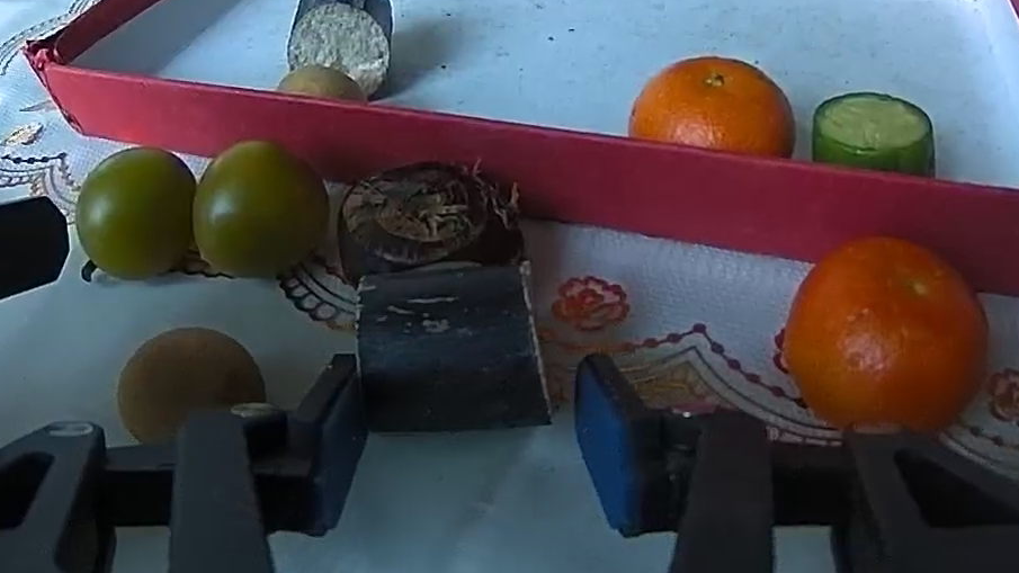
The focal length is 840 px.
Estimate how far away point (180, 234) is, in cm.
20.3
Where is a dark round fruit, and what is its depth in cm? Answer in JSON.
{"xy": [135, 200], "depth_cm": 19.7}
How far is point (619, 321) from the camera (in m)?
0.19
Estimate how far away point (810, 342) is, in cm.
15.1
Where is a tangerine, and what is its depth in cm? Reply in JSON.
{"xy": [886, 338], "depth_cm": 14.0}
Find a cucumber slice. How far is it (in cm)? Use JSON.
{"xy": [867, 130], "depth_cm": 18.9}
